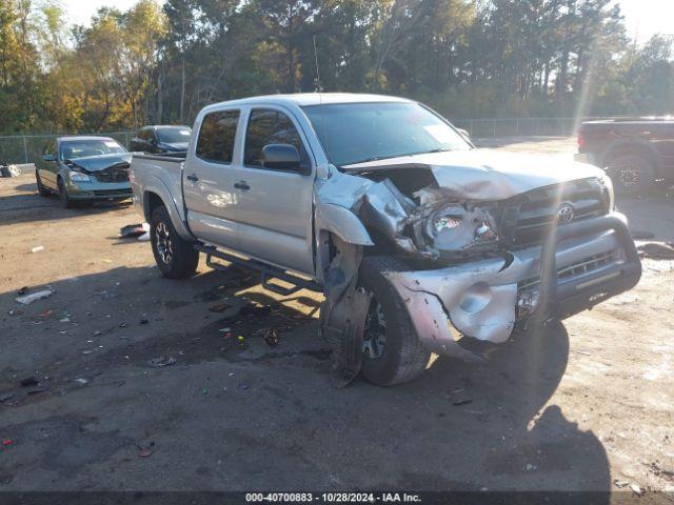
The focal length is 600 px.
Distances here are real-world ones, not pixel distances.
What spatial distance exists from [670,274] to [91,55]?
3485 centimetres

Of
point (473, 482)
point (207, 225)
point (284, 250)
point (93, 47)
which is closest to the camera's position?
point (473, 482)

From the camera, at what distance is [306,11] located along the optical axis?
145 ft

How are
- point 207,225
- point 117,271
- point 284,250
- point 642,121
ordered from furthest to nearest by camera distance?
point 642,121, point 117,271, point 207,225, point 284,250

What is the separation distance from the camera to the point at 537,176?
4.03 m

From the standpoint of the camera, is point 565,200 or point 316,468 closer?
point 316,468

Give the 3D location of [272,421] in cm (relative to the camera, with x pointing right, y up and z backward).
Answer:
(-42, -108, -388)

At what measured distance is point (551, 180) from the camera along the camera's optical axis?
13.2 feet

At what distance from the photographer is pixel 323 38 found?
44.4 m

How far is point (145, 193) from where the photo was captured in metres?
7.76

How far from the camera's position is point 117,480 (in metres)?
3.30

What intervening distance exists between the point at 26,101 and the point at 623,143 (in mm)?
32351

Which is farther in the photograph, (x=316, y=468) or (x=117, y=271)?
(x=117, y=271)

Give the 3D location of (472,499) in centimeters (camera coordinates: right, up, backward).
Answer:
(68, -124, -303)

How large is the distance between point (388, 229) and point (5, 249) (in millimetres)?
8146

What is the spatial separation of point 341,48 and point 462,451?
45.2 m

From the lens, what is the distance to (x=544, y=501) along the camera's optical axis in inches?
117

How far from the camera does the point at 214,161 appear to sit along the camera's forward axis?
6.14 meters

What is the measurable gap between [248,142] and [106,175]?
8997 mm

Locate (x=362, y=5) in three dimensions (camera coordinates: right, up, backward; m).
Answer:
(1.96, 18.79, -46.00)

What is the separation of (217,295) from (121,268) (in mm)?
2194

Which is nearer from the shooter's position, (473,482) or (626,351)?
(473,482)

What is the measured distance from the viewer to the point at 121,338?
5598 millimetres
